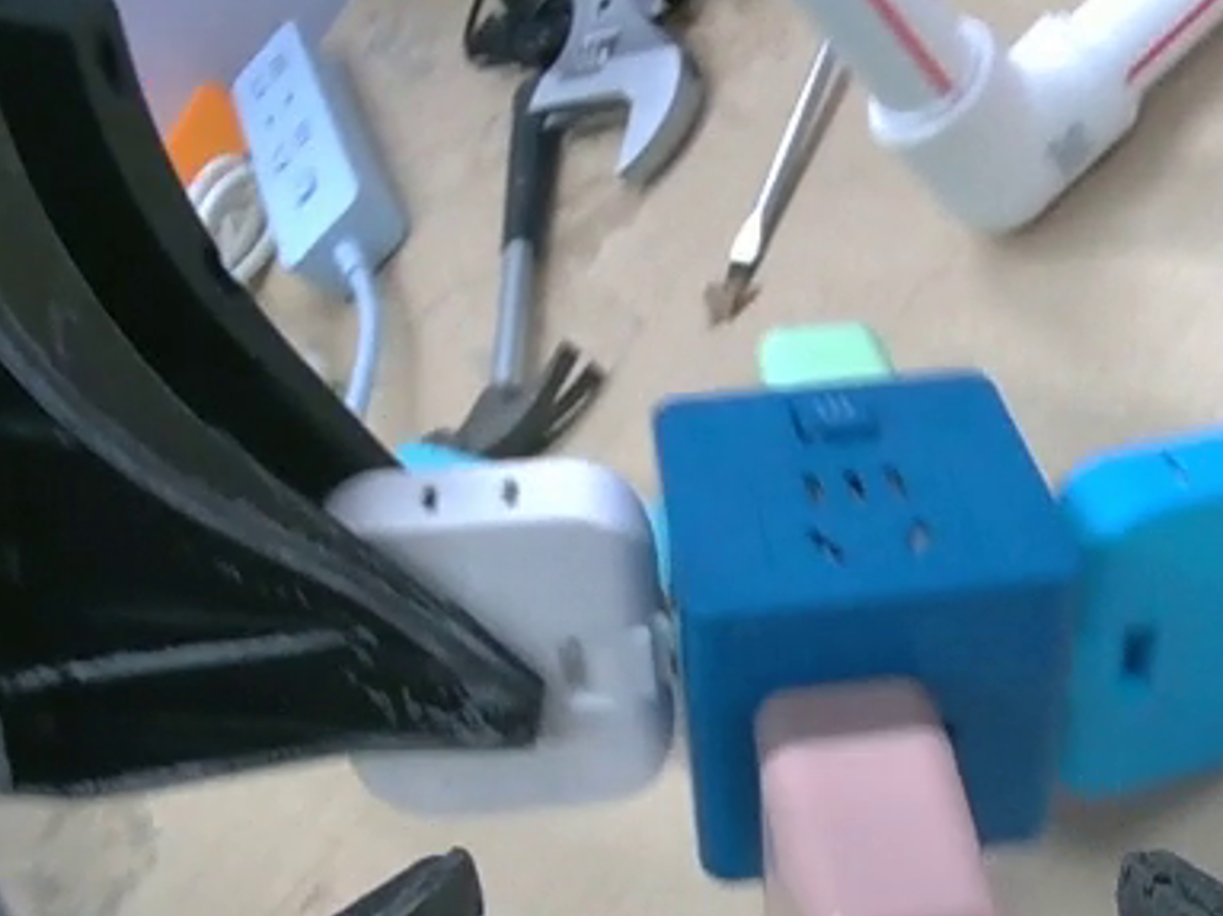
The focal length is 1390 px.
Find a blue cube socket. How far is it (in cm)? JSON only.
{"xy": [873, 534], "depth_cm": 20.1}
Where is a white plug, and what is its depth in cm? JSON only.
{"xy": [525, 534], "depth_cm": 21.2}
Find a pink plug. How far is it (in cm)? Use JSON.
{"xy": [879, 908], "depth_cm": 17.2}
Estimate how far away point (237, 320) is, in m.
0.207
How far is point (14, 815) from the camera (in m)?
0.543
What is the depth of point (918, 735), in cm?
19.1
